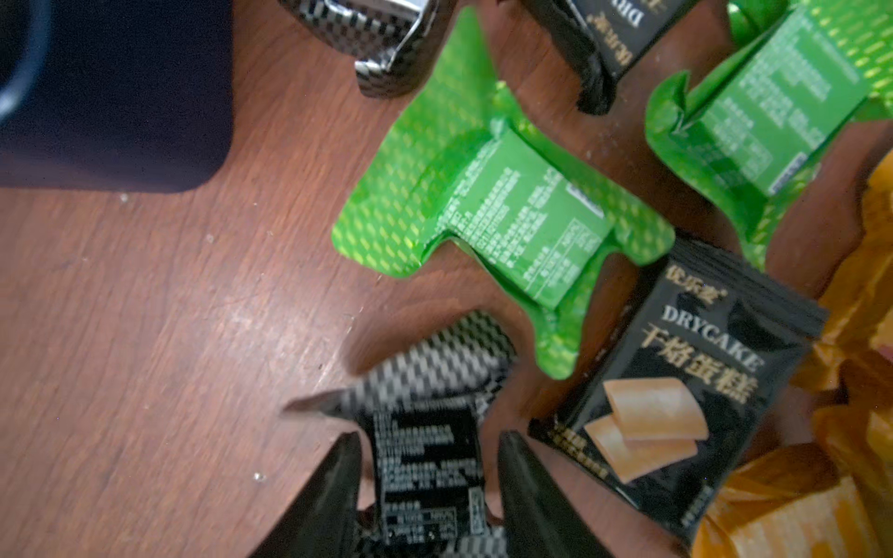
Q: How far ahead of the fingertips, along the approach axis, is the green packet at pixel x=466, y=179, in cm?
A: About 2.6 centimeters
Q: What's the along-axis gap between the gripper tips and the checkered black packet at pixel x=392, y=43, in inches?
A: About 1.8 inches
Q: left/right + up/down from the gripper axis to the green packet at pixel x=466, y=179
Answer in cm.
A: Right 0.8 centimeters, up 7.1 centimeters
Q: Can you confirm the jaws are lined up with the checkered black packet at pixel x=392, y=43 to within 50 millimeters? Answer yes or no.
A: No
